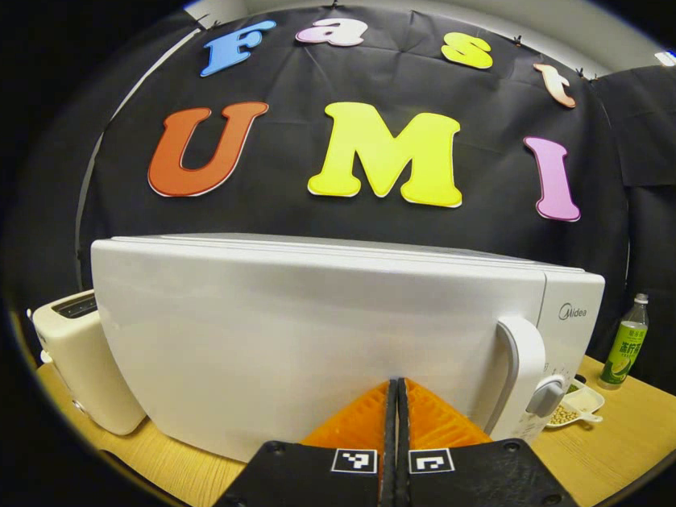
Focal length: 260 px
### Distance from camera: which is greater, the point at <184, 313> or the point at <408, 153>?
The point at <408, 153>

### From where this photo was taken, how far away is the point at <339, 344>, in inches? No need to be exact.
5 in

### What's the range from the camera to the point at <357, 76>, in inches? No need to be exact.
22 in

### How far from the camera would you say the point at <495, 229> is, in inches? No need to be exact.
21 in

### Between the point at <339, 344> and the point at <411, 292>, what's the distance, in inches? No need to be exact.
2 in

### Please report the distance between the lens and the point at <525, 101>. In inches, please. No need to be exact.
21 in

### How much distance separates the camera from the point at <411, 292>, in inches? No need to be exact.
5 in

